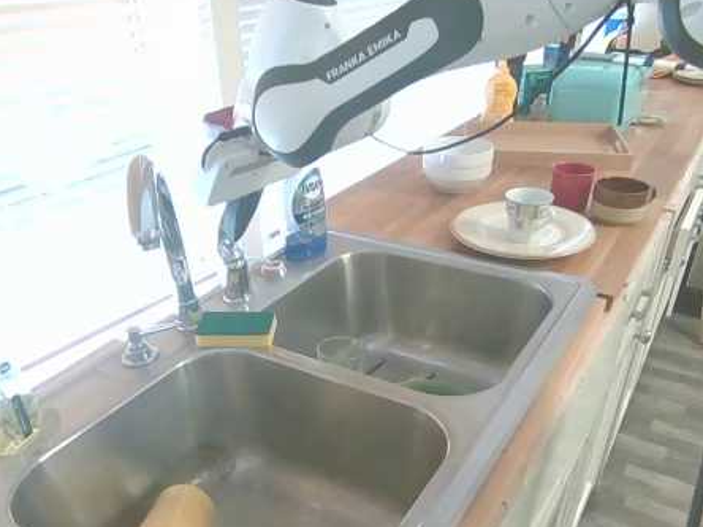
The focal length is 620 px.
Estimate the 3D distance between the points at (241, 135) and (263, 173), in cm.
7.9
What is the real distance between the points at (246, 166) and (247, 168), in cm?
0.5
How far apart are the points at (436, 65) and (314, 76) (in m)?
0.12
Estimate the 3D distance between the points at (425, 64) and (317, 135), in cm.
12.6
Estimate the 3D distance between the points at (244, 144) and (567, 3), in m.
0.40
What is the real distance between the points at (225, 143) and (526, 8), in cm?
36.8
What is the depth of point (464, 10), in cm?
52.7
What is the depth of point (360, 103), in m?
0.59
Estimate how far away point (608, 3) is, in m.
0.52
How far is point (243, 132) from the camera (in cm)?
75.5
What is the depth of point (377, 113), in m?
0.70
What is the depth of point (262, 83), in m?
0.63
